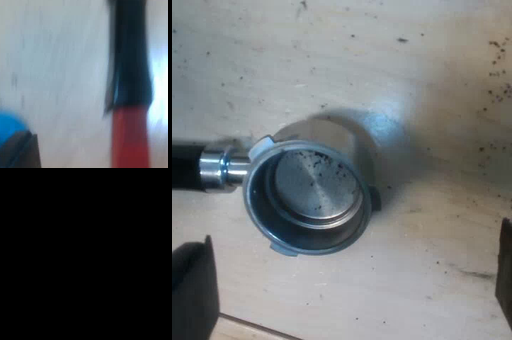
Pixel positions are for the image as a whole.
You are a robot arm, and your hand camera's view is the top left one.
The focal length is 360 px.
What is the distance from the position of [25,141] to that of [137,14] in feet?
0.486

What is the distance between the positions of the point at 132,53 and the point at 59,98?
5.8 centimetres

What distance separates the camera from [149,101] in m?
0.231

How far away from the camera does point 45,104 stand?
0.243 m

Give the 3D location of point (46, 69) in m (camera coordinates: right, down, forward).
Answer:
(-0.025, -0.010, 0.245)

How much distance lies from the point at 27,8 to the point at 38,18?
1.0 centimetres

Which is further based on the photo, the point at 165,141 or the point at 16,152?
the point at 165,141

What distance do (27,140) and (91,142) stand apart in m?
0.132

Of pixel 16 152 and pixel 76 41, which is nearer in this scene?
pixel 16 152

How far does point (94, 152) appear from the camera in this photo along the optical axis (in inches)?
9.24

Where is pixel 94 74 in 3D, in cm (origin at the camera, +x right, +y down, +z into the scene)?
(0.7, -0.6, 24.0)

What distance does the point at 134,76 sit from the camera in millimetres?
230

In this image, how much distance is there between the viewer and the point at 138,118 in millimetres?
229

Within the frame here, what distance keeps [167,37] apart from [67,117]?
0.279 ft

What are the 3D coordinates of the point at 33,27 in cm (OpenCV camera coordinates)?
(-3.5, -3.9, 24.9)

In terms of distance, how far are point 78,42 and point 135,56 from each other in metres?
0.041

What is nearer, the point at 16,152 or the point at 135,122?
the point at 16,152

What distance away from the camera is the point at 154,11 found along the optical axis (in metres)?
0.238

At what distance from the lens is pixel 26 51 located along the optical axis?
0.814 feet

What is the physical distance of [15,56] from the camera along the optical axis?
0.249m

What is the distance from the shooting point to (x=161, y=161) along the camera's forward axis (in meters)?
0.228
